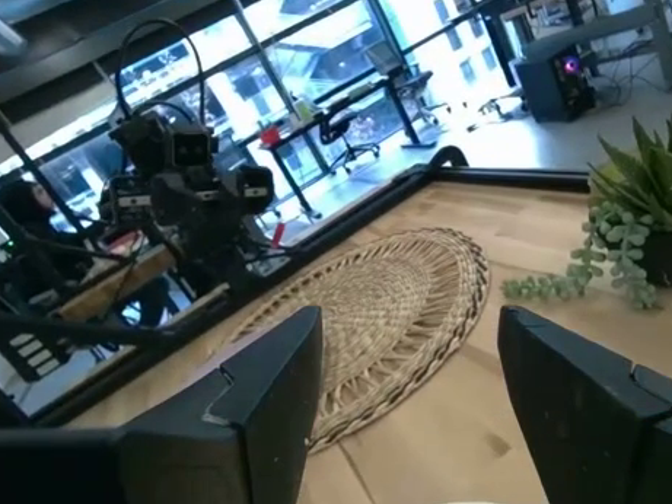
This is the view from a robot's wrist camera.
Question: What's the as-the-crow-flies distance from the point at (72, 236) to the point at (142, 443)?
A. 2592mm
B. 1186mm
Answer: A

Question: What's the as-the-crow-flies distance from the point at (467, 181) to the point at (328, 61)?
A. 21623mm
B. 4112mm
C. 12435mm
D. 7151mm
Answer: B

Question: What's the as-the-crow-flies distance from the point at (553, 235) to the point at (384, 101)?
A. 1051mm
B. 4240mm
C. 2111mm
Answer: B

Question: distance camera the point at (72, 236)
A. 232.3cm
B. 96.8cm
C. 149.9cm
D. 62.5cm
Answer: A

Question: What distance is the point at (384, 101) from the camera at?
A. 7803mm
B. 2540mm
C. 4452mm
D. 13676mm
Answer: C

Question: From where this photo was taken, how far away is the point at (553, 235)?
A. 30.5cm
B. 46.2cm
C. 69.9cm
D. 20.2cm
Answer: B

